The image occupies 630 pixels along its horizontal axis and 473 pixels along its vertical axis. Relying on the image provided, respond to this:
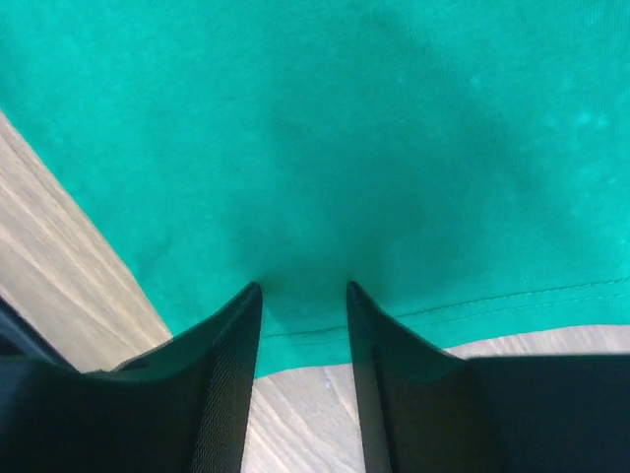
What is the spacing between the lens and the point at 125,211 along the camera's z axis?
0.475ft

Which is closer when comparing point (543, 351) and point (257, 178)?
point (257, 178)

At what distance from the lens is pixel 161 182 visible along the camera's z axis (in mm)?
136

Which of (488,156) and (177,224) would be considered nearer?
(488,156)

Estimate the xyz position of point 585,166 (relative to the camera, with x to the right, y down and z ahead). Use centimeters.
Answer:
(8.1, -2.2, 11.5)

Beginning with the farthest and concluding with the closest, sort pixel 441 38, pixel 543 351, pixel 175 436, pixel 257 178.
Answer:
pixel 543 351
pixel 257 178
pixel 441 38
pixel 175 436

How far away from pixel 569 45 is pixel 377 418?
105 mm

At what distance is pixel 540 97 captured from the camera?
107 millimetres

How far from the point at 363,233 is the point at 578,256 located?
0.07m

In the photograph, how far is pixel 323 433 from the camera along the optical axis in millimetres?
200

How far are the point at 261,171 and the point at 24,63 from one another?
0.268 ft

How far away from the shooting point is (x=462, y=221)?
12.9 cm

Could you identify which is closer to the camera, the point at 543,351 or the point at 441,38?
the point at 441,38

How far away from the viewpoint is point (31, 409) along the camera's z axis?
35 millimetres

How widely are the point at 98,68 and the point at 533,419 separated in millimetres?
140

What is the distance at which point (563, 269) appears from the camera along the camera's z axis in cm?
13.3

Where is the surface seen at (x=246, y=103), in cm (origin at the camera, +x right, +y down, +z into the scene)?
(-2.2, -4.1, 11.9)

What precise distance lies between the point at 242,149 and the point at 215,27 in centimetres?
3.6

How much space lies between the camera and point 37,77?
0.12 meters

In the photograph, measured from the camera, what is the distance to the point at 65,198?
0.15 metres

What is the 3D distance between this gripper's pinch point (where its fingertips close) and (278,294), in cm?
1.2

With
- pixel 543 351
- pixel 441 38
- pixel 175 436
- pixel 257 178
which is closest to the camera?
pixel 175 436

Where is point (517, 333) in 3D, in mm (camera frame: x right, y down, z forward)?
(78, 37, 151)

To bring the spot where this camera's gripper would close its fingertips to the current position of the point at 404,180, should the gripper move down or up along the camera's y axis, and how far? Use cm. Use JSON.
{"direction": "up", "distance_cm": 3.8}

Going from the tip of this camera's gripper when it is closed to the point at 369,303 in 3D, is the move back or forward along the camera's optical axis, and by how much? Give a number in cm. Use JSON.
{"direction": "back", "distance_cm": 2.9}

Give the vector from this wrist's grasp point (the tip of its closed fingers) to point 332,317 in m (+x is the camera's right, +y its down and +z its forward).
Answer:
(0.012, 0.012, 0.008)

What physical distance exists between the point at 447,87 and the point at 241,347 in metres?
0.09
